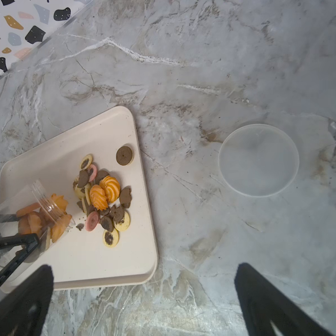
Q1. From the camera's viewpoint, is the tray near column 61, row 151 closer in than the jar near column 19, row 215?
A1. No.

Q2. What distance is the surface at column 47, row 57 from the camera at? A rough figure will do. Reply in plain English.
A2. Looks like 436 mm.

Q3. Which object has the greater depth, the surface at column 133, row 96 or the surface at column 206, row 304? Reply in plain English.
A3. I think the surface at column 133, row 96.

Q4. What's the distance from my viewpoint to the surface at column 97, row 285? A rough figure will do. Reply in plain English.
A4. The surface at column 97, row 285 sits about 290 mm away.

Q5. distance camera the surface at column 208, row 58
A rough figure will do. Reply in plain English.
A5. Somewhere near 295 mm.

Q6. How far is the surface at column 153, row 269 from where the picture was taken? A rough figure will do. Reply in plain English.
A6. Roughly 267 mm.

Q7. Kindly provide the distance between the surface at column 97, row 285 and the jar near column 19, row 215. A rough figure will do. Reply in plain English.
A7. Straight line: 156 mm.

